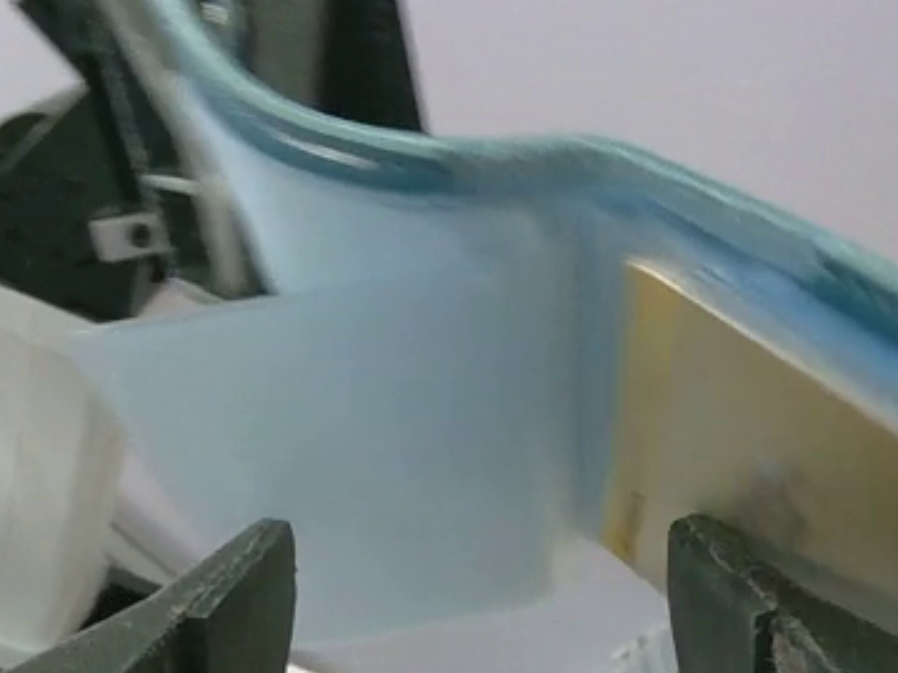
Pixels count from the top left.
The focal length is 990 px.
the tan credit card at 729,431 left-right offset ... right by 3.2 cm
